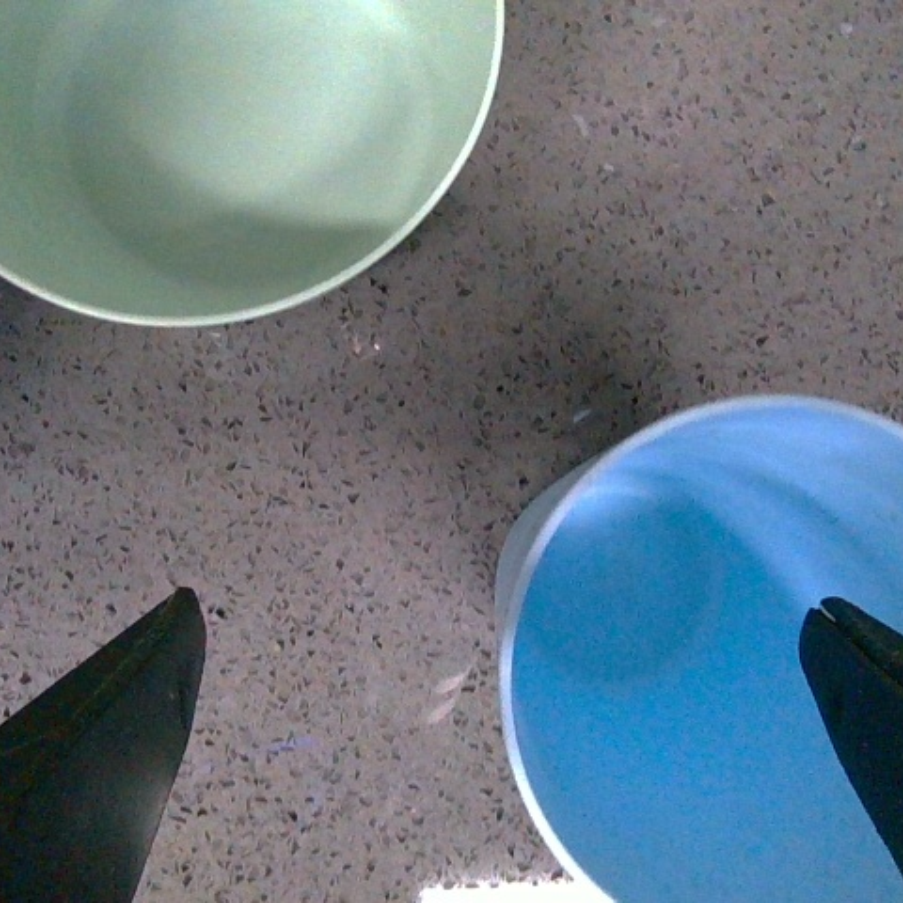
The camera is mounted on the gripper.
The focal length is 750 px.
For the fingers to point straight at the mint-green bowl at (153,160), how much horizontal and vertical travel is needed? [m] 0.074 m to the left, 0.043 m up
Is the blue cup within a radius of 0.15 m around the gripper fingertips? Return a boolean. true
What's the approach distance from the fingertips to the mint-green bowl? [m] about 0.112 m
